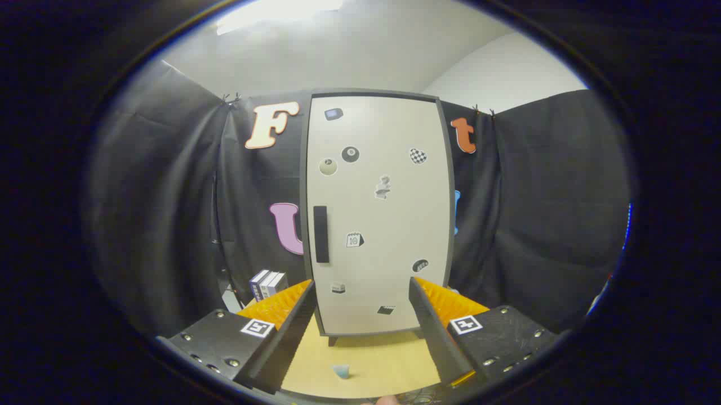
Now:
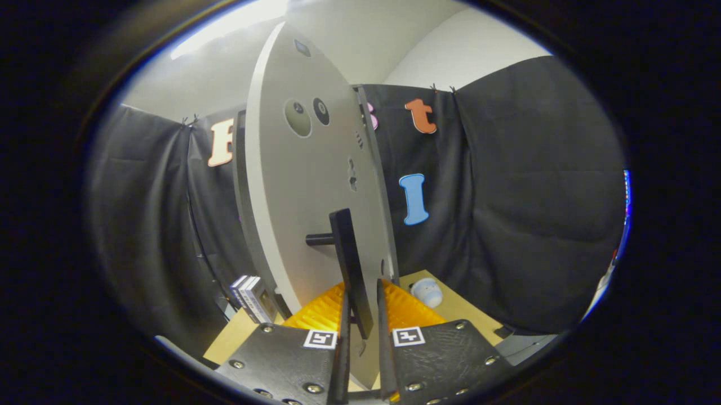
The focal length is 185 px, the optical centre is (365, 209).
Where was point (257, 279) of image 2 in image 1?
[280, 275]
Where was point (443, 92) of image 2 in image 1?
[483, 114]
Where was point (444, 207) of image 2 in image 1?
[472, 225]
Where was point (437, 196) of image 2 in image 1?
[468, 213]
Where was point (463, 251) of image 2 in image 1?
[480, 269]
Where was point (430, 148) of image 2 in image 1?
[468, 167]
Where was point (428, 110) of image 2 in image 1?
[470, 130]
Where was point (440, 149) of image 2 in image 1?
[476, 169]
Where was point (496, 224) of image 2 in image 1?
[515, 246]
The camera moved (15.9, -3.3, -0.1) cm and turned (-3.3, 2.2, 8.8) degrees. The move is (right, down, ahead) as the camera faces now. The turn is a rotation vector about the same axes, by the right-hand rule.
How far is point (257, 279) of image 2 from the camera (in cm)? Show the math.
In image 1: (280, 275)
Lens distortion: too large to triangulate
Depth ~ 67.7 cm
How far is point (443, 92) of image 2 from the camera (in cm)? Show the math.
In image 1: (483, 114)
Lens distortion: too large to triangulate
Depth ~ 96.4 cm
